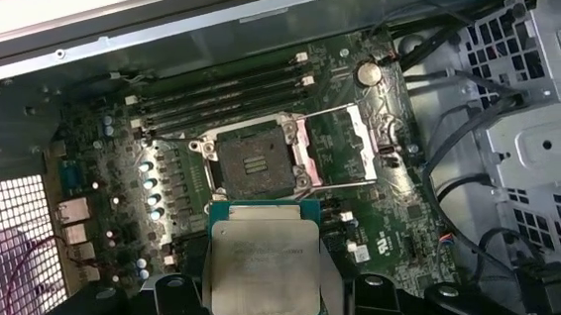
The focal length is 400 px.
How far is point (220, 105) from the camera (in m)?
0.340
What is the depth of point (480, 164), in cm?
34.5
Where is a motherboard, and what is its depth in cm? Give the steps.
Location: (308, 120)
Opposite edges: (60, 221), (423, 157)
Span in the image = sqrt((423 - 60)^2 + (221 - 157)^2) = 369 px
True span ≈ 30.1 cm
Depth = focal length * true span / span in the image = 400 * 30.1 / 369 = 32.6 cm
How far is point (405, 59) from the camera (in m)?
0.351
